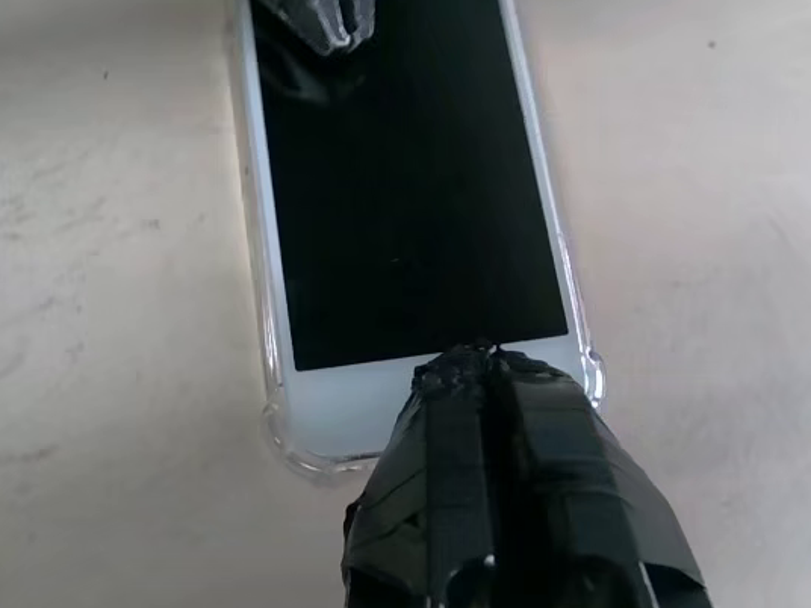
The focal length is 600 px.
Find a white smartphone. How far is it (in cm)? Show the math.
Location: (407, 236)
Edges: (248, 227), (552, 197)
Size in the image = sqrt((552 - 248)**2 + (227 - 197)**2) = 305 px
True size ~ 5.8 cm
Depth = focal length * true size / size in the image = 600 * 5.8 / 305 = 11.4 cm
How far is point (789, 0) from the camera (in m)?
0.14
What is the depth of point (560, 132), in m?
0.12
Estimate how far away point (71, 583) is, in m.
0.09
